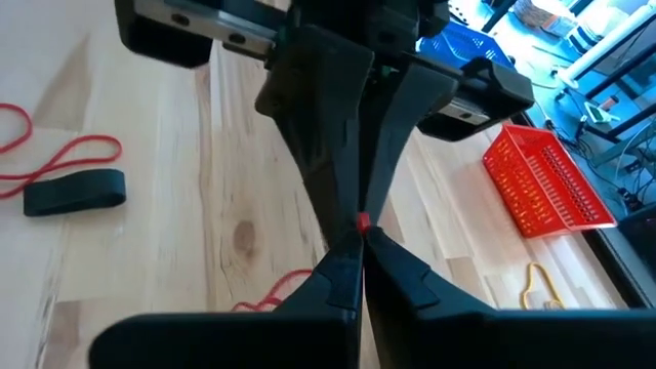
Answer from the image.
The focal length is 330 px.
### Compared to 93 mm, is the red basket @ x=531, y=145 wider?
Yes.

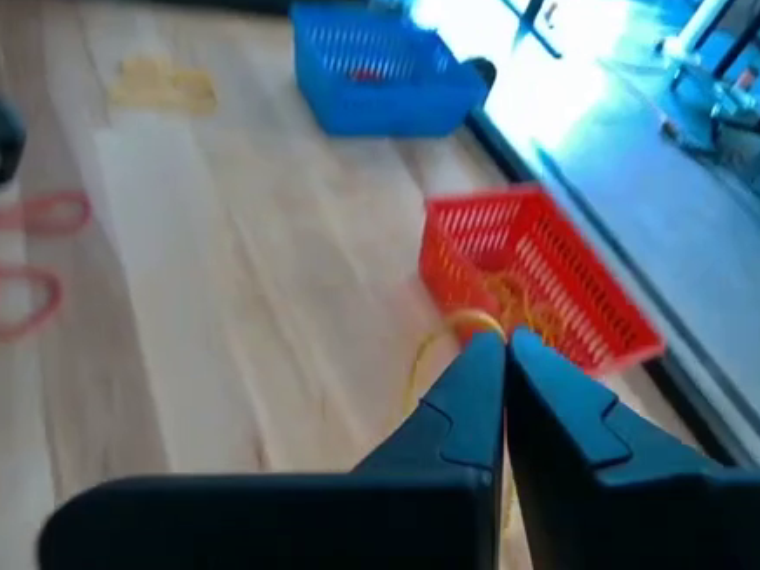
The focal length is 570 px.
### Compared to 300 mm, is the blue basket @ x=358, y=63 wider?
No.

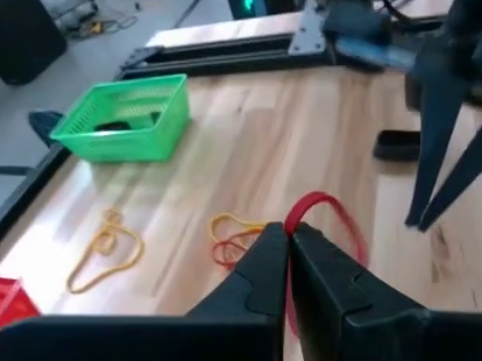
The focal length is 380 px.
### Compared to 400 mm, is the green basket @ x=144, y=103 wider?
No.

